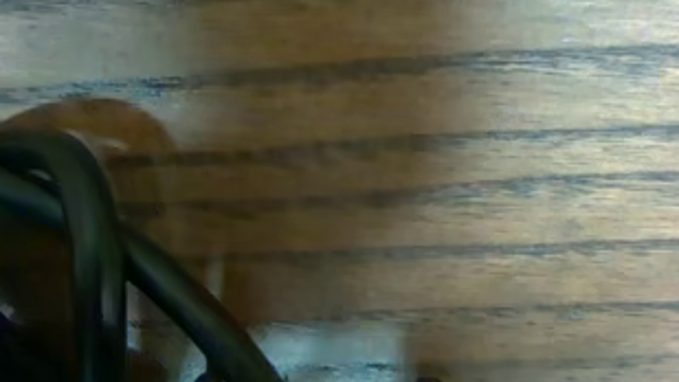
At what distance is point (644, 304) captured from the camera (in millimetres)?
96

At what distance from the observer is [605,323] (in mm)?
97

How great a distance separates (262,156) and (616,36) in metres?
0.045

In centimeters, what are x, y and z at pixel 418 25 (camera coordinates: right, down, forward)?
(0.9, -1.9, 8.2)

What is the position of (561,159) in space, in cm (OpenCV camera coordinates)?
(2.8, -0.4, 8.8)

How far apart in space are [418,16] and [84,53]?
0.039 meters

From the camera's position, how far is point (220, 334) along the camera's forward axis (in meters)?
0.085

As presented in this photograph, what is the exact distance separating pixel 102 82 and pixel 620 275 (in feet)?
0.230

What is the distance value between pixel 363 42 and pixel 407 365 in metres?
0.044

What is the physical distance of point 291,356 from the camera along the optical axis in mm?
97

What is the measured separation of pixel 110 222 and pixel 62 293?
0.060 feet

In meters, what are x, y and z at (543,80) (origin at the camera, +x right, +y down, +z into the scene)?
(0.024, -0.013, 0.085)

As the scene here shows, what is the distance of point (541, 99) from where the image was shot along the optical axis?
0.281ft

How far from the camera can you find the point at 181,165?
0.087m

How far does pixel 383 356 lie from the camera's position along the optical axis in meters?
0.097

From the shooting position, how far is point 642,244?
0.305ft

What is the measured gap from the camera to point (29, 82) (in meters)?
0.083

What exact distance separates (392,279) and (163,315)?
1.19 inches
